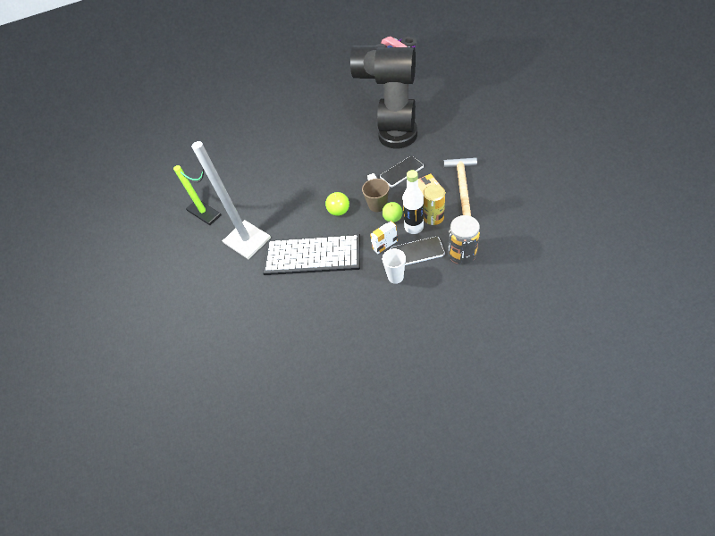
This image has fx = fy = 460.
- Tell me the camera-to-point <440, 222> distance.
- about 4.8 feet
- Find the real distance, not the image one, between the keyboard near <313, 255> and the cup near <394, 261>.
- about 0.9 feet
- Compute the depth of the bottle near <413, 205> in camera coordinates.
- about 4.4 feet
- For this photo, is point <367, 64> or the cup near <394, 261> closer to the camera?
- the cup near <394, 261>
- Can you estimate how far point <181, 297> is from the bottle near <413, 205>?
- about 2.5 feet
